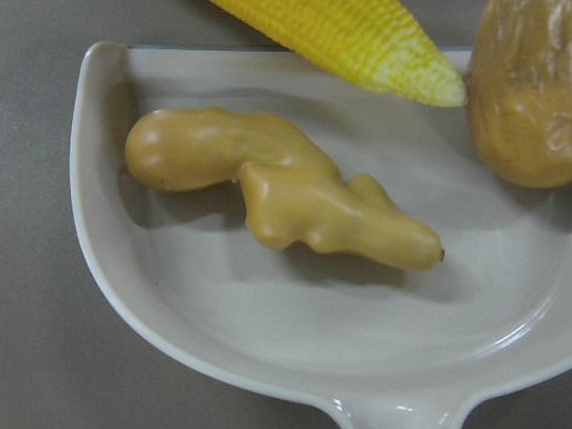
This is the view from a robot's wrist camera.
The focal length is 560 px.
farther object (pixel (374, 417) | pixel (212, 310)):
pixel (212, 310)
pixel (453, 263) distance from viewpoint:
23.8 cm
viewer distance to pixel (79, 219):
19.8 cm
pixel (374, 417) / pixel (465, 286) distance:
9.2 cm
depth at pixel (499, 339):
22.7 cm
dist pixel (379, 227) to pixel (499, 339):
7.1 cm
3D dist pixel (79, 219) to pixel (212, 310):
6.6 cm
